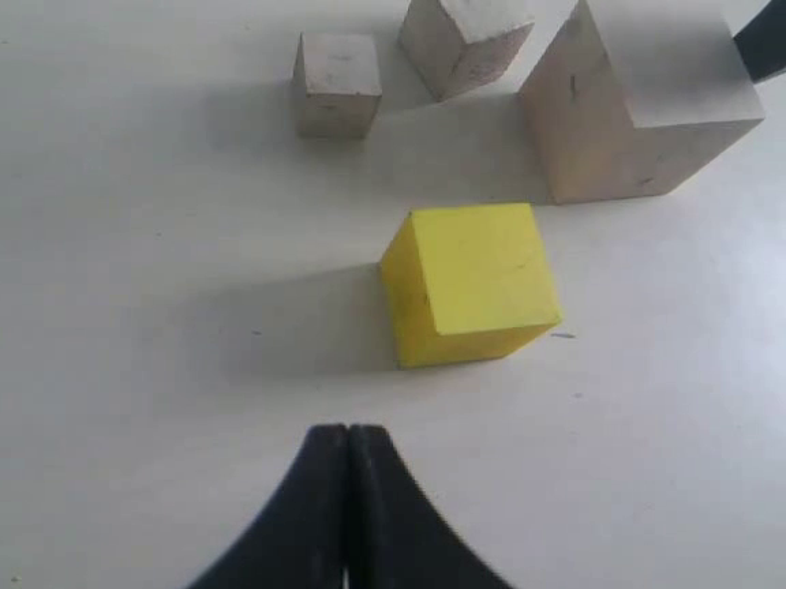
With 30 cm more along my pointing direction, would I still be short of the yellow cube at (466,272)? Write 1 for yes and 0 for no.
0
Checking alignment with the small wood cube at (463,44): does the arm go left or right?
For alignment with the small wood cube at (463,44), the direction of travel is right.
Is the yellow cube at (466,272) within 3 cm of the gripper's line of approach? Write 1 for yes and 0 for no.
0
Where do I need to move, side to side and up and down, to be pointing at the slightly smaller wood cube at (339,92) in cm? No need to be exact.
Lining up the fingers on the slightly smaller wood cube at (339,92) means moving them 1 cm left and 5 cm up.
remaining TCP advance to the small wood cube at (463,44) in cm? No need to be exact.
Only counting the approach direction, the small wood cube at (463,44) is forward of the fingertip plane by 28 cm.
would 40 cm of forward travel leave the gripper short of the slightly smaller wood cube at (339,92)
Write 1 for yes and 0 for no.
0
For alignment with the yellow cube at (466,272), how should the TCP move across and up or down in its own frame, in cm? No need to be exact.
The in-plane displacement from the gripper axis to the yellow cube at (466,272) amounts to 5 cm right and 2 cm down.
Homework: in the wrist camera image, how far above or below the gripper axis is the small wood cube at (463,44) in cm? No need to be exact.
According to the wrist camera, the small wood cube at (463,44) sits relative to the claw's center line at 7 cm up.
